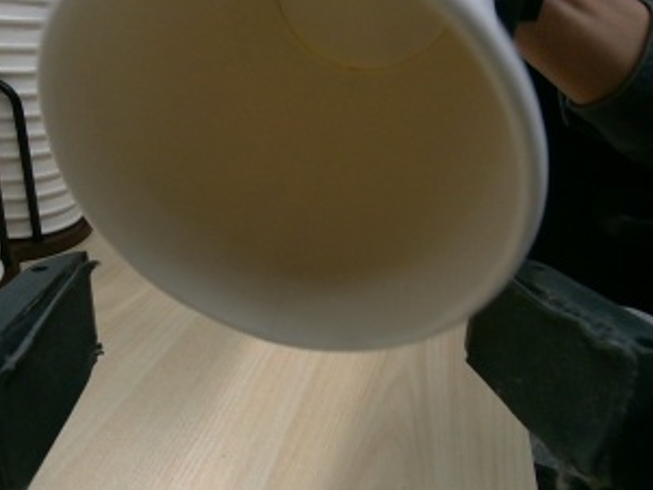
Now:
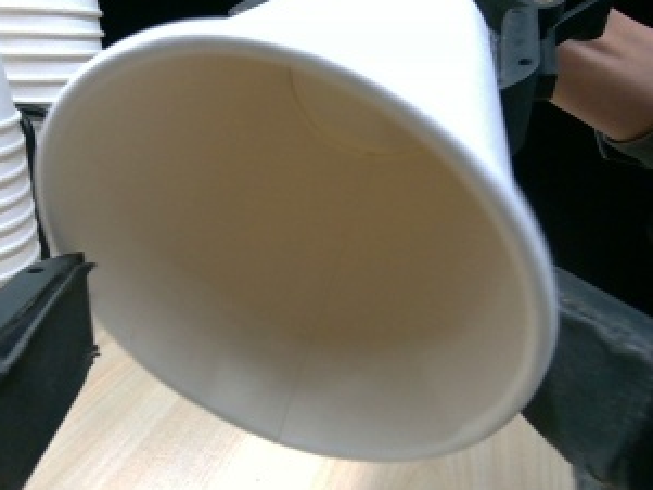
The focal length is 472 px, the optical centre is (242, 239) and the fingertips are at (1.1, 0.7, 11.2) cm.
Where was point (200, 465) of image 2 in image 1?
[166, 442]
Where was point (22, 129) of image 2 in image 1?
out of view
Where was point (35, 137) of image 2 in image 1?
out of view
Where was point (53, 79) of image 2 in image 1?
[7, 46]
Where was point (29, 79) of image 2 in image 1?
out of view
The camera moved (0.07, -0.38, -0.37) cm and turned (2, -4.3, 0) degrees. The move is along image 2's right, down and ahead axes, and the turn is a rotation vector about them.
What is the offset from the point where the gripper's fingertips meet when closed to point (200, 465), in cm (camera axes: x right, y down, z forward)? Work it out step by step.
Match in image 1: (166, 442)
Lens distortion: small
Without the rotation = (166, 442) rotated by (-2, 4.3, 0) degrees = (201, 460)
Disparity in y = 460 - 465 = -5 px, too small to triangulate
Depth ≈ 21.6 cm
Right of the camera = (x - centre x) × depth / focal length = (200 - 242) × 21.6 / 472 = -1.9 cm
Down from the camera = (y - centre y) × depth / focal length = (465 - 239) × 21.6 / 472 = 10.3 cm
Offset = (right, down, depth) - fingertips = (-1.9, 10.3, 21.6) - (1.1, 0.7, 11.2) = (-3.0, 9.6, 10.4) cm
Would the fingertips close on that exact spot? no
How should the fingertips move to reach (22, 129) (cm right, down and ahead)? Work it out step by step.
Match in image 1: out of view, so can't triangulate
Depth ≈ 28.8 cm
Right of the camera = (x - centre x) × depth / focal length = (22 - 242) × 28.8 / 472 = -13.4 cm
Down from the camera = (y - centre y) × depth / focal length = (129 - 239) × 28.8 / 472 = -6.7 cm
Offset = (right, down, depth) - fingertips = (-13.4, -6.7, 28.8) - (1.1, 0.7, 11.2) = (-14.5, -7.4, 17.6) cm
Would the fingertips close on that exact spot? no
